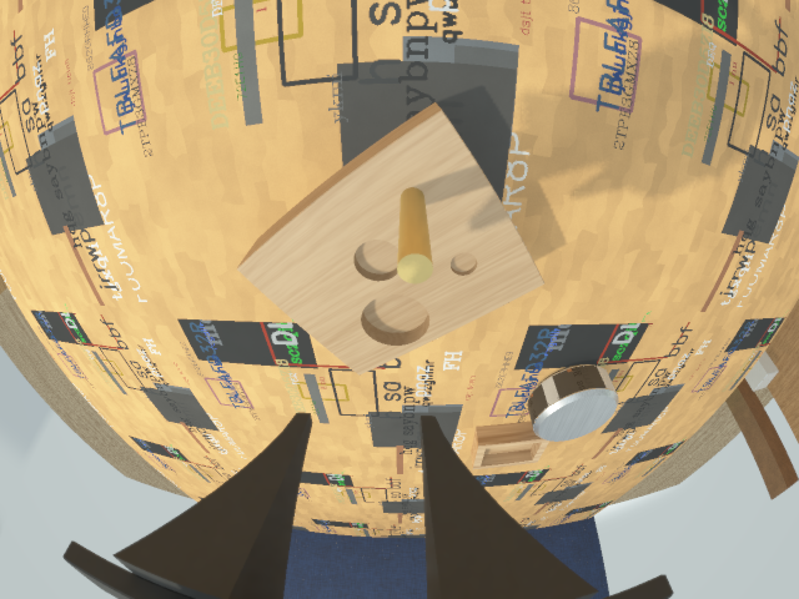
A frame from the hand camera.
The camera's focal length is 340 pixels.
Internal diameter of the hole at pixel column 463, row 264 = 1.4 cm
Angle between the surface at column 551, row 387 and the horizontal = 90°
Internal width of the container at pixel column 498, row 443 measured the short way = 4.6 cm
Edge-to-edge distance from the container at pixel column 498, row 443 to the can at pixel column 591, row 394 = 0.8 cm
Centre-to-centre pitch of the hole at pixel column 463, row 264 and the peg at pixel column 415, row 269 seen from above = 4.3 cm
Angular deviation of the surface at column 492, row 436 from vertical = 0°
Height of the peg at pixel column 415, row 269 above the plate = 5.8 cm
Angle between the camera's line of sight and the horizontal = 52°
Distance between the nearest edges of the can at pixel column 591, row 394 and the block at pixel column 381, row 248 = 12.6 cm
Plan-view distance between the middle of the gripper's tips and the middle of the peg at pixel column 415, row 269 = 3.9 cm
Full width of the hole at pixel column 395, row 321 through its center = 3.9 cm
